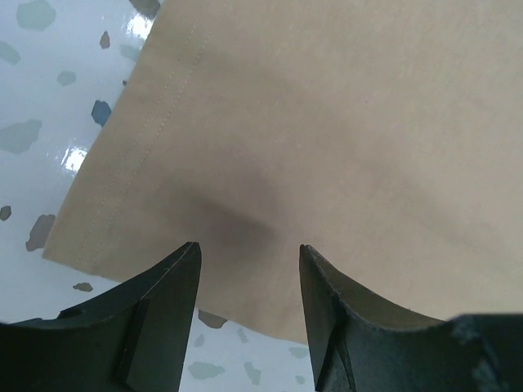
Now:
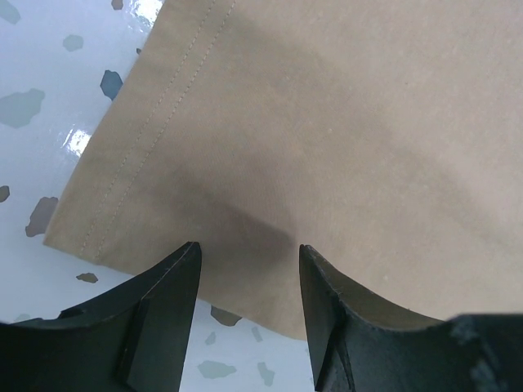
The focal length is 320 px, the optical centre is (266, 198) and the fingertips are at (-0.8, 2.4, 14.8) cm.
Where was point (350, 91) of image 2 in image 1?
[316, 111]
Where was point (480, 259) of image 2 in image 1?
[447, 258]
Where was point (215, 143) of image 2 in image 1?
[197, 160]
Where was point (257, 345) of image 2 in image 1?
[242, 346]
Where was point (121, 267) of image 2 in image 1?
[114, 276]
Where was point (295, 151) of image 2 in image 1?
[269, 165]
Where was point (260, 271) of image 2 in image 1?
[243, 275]
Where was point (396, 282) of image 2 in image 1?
[371, 281]
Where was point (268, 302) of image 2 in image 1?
[253, 305]
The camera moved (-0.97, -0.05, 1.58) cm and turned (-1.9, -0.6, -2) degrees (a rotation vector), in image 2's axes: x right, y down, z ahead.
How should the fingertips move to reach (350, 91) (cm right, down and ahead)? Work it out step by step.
In image 1: (316, 111)
Lens distortion: small
With the camera's turn undone = (316, 111) rotated by (1.9, 0.6, 2) degrees = (323, 101)
Parallax in x = 323 − 350 = -27 px
Pixels from centre = 323 − 266 = 57 px
Depth = (focal length × move right − pixels from centre × move ahead) / parallax = (320 × (-0.97) − 57 × 1.58) / (-27) = (-310.4 − 90.06) / (-27) = -400.46 / (-27) = 14.8 cm
Right of the camera = (x − centre x) × depth / focal length = (350 − 266) × 14.8 / 320 = 3.9 cm
Down from the camera = (y − centre y) × depth / focal length = (91 − 198) × 14.8 / 320 = -4.9 cm
From the fingertips = (right, down, depth) − fingertips = (3.9, -4.9, 14.8) − (-0.8, 2.4, 14.8) = (4.7, -7.3, 0.0) cm
Would closing now pinch that exact spot? no
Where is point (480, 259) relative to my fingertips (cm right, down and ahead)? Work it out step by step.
In image 1: (447, 258)
Lens distortion: small
With the camera's turn undone = (447, 258) rotated by (1.9, 0.6, 2) degrees = (448, 254)
Parallax in x = 448 − 480 = -32 px
Pixels from centre = 448 − 266 = 182 px
Depth = (focal length × move right − pixels from centre × move ahead) / parallax = (320 × (-0.97) − 182 × 1.58) / (-32) = (-310.4 − 287.56) / (-32) = -597.96 / (-32) = 18.7 cm
Right of the camera ≈ 12.7 cm
Down from the camera ≈ 3.6 cm
From the fingertips = (right, down, depth) − fingertips = (12.7, 3.6, 18.7) − (-0.8, 2.4, 14.8) = (13.5, 1.2, 3.9) cm
Would closing now pinch that exact spot? no
